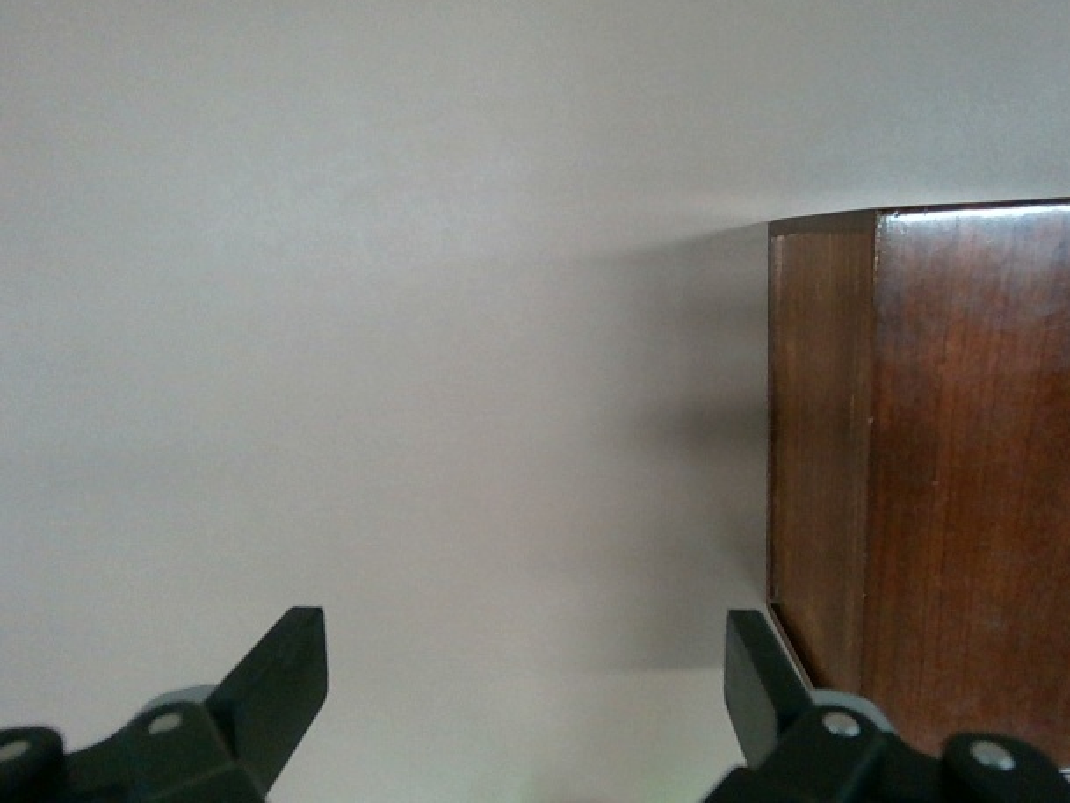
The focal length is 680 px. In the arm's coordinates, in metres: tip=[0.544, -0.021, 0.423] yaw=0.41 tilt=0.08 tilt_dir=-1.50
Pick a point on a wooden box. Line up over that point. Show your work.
Wooden box: pixel (946, 341)
Going straight down, the gripper lands at: (570, 377)
Error right in the image ≈ 0.208 m
Error up in the image ≈ 0.048 m
Image right, in the arm's axes = (cos(yaw), sin(yaw)) = (cos(0.41), sin(0.41)) = (0.917, 0.399)
Image up, in the arm's axes = (-sin(yaw), cos(yaw)) = (-0.399, 0.917)
Move = error right × image right + error up × image up = 0.208 × (0.917, 0.399) + 0.048 × (-0.399, 0.917) = (0.172, 0.127) m
New position = tip + move = (0.544, -0.021) + (0.172, 0.127) = (0.716, 0.106) m
Length of the move = √(0.172² + 0.127²) = 0.214 m
Lined up before moving (within 0.02 m)? 0.214 ≥ 0.02, so no
